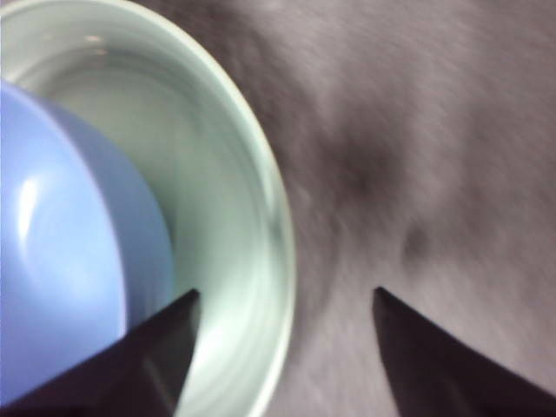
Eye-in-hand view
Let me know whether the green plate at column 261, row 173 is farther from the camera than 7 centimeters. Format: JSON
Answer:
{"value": true}
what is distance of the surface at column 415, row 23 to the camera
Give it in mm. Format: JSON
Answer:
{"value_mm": 137}
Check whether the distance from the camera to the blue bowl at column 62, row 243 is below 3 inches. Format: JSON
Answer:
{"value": false}
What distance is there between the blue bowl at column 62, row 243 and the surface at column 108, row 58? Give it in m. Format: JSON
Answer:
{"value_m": 0.084}
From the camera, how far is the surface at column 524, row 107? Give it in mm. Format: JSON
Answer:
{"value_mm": 128}
